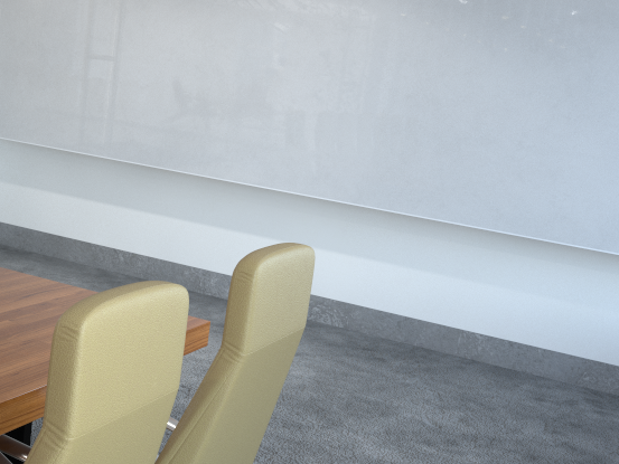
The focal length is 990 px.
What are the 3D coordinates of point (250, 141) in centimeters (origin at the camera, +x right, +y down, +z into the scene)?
(-45, -69, 756)

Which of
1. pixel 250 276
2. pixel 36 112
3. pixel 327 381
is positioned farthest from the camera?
pixel 36 112

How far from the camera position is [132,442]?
2.13 meters

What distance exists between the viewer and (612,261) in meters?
6.91

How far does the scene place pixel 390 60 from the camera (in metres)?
7.11

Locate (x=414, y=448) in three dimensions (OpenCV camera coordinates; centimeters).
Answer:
(56, 116, 533)

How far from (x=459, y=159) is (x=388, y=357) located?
146cm

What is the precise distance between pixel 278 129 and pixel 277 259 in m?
4.88

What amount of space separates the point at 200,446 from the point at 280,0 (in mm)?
5270

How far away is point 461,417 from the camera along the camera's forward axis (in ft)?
19.6

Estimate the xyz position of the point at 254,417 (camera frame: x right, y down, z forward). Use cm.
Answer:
(-16, 55, 292)

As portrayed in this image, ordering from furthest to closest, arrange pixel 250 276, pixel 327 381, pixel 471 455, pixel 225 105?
1. pixel 225 105
2. pixel 327 381
3. pixel 471 455
4. pixel 250 276

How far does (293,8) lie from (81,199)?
2540 millimetres

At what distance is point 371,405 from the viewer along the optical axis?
19.5ft

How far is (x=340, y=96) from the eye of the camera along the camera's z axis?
7.27 metres

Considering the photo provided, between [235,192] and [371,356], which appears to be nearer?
[371,356]

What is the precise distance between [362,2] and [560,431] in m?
3.22

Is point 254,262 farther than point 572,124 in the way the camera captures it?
No

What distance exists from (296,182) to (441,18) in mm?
1561

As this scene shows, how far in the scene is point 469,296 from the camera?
729 cm

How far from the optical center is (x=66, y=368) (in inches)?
72.3

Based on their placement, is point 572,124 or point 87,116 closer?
point 572,124

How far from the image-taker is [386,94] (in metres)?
7.14
